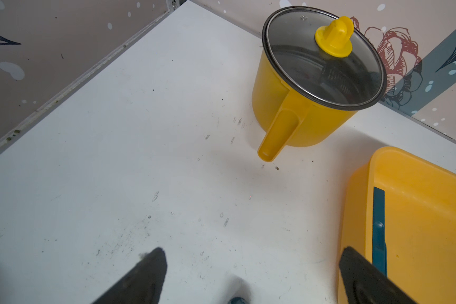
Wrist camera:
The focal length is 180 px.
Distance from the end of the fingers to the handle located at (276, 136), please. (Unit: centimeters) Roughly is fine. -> Roughly 15 centimeters.
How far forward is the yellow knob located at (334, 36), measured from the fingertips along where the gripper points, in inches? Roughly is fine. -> Roughly 7 inches.
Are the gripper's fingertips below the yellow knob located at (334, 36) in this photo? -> Yes.
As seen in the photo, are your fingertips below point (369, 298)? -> No.
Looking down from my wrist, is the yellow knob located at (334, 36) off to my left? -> No.
